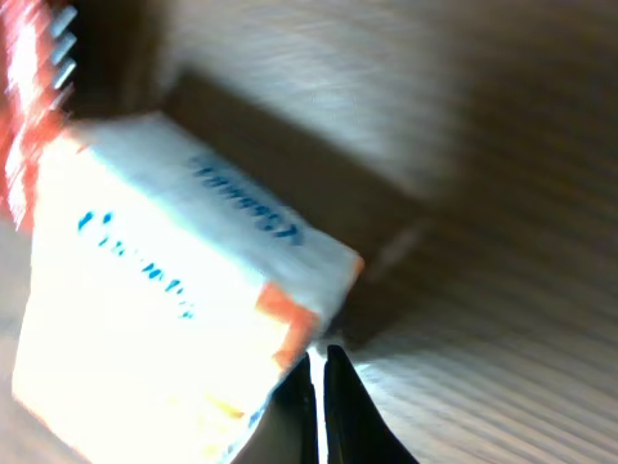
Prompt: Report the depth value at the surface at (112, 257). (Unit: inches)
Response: Somewhere near 3.0in.

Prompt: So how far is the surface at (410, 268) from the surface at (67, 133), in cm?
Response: approx 6.9cm

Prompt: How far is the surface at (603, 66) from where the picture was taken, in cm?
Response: The depth is 6.3cm.

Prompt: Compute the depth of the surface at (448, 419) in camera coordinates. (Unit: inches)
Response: Close to 3.9in.

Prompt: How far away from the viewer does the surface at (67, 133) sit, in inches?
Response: The camera is 2.9in from the surface at (67, 133).

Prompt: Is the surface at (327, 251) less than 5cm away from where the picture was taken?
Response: No.

